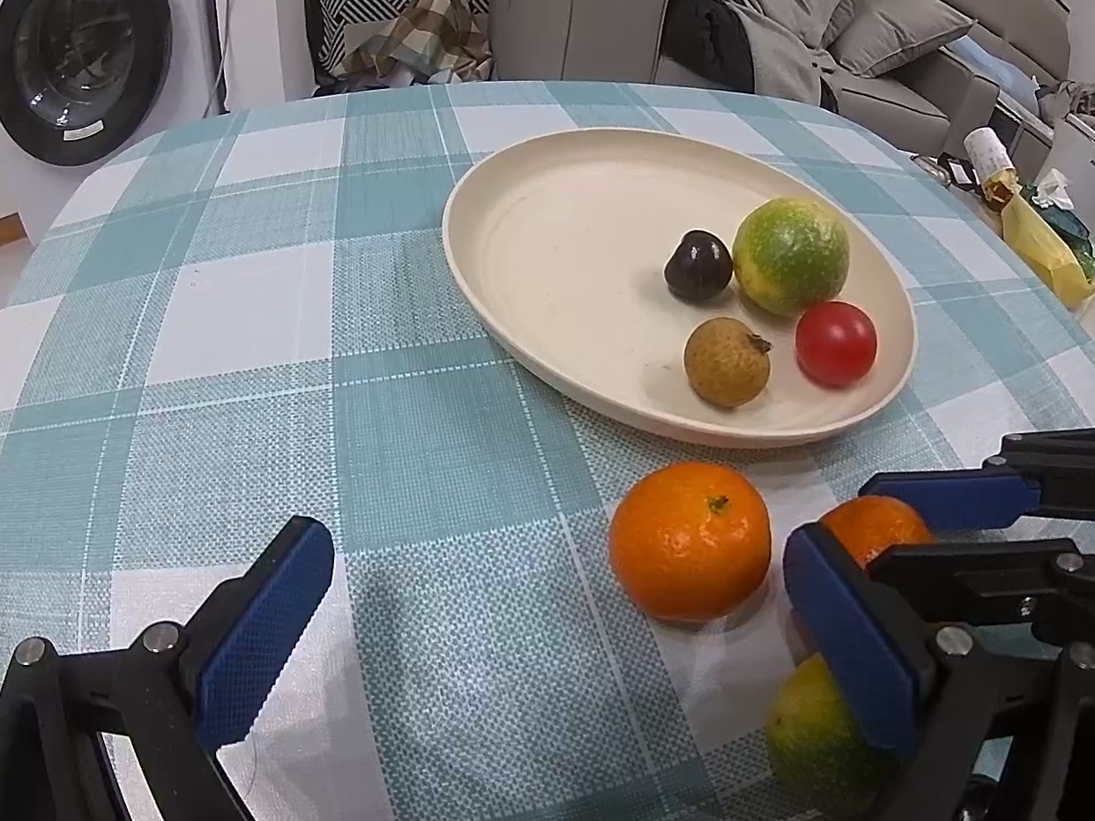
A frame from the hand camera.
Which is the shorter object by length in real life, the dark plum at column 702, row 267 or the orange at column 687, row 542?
The dark plum.
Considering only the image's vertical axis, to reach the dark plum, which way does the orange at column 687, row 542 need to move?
Up.
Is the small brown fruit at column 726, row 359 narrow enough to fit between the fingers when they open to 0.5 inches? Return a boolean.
False
